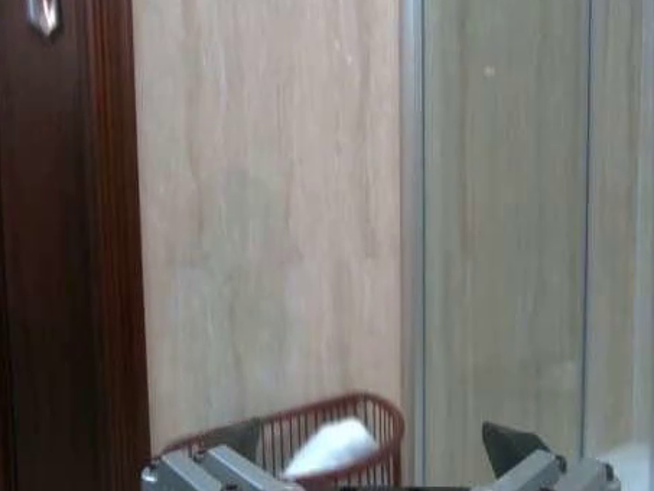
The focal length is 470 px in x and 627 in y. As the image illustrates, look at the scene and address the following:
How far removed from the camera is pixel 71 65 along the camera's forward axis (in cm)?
78.1

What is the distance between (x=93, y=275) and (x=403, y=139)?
0.586 m

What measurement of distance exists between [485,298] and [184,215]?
20.28 inches

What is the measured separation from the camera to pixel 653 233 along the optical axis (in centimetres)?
57.8

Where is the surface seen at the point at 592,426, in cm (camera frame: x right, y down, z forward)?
(37.0, 18.9, 62.6)

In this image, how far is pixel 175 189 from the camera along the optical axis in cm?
76.2

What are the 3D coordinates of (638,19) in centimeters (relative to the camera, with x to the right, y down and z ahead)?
(39.9, -21.6, 59.0)

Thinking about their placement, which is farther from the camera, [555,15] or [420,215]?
[420,215]

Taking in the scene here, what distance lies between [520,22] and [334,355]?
533 mm

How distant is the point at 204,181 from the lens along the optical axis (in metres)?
0.781

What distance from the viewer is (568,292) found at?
2.150 feet

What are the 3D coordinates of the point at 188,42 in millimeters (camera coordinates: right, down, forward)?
(-220, -241, 769)

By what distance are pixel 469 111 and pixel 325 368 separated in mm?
439

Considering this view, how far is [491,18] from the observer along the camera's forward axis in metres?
0.786

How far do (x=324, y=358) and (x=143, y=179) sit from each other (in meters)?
0.389

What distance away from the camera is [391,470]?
70.4 cm

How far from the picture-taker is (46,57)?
0.768 metres

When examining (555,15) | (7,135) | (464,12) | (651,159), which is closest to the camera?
(651,159)

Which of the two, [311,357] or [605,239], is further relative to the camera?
[311,357]

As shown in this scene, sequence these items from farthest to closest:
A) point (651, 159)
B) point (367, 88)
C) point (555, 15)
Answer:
point (367, 88)
point (555, 15)
point (651, 159)

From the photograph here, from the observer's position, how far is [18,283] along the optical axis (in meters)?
0.756

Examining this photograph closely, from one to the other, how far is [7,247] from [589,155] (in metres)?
0.869
